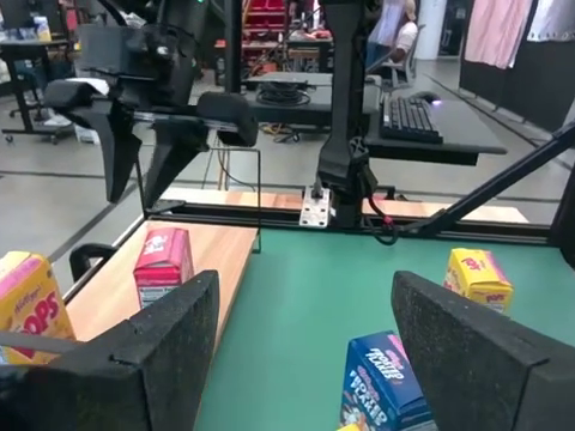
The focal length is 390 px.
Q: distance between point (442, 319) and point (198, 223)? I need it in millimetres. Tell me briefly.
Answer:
About 668 mm.
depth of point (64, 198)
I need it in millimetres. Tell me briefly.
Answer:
Roughly 2739 mm.
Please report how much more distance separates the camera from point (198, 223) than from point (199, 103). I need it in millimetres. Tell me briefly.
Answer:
409 mm.
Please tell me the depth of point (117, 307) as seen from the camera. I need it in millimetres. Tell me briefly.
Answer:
Approximately 458 mm.
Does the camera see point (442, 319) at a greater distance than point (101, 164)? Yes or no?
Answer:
No.
